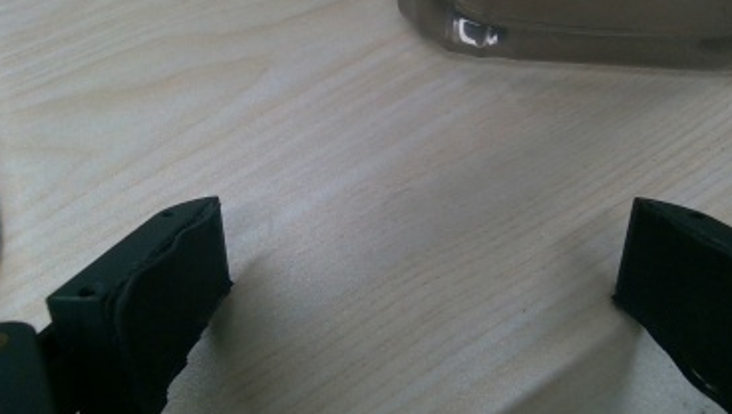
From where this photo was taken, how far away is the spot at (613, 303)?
99 mm
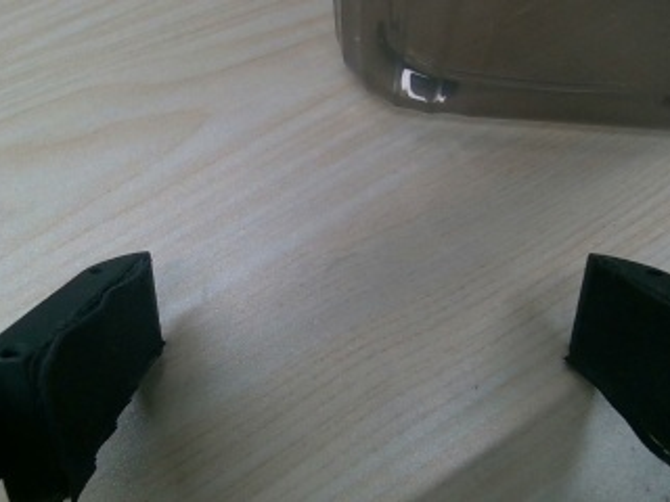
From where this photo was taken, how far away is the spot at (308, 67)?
139 mm
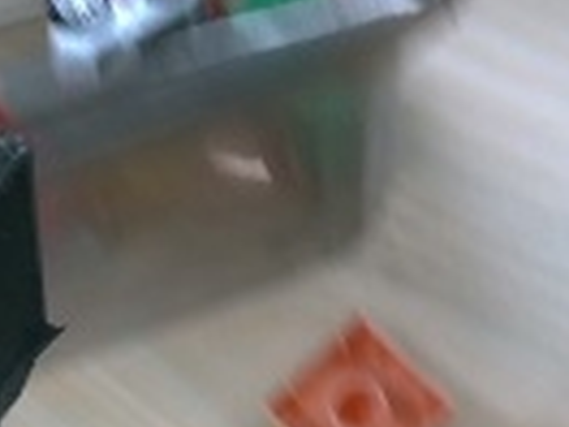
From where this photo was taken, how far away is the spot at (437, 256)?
247 mm
